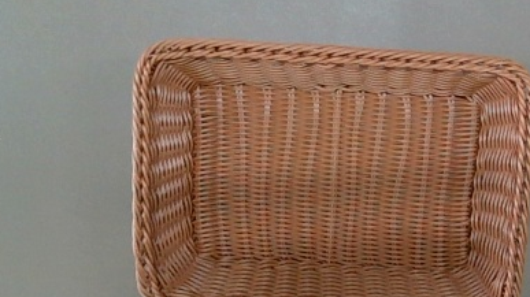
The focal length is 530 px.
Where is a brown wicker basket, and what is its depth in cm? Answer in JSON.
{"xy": [333, 185], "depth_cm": 51.7}
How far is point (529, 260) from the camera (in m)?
0.532
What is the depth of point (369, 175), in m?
0.516
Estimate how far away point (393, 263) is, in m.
0.526
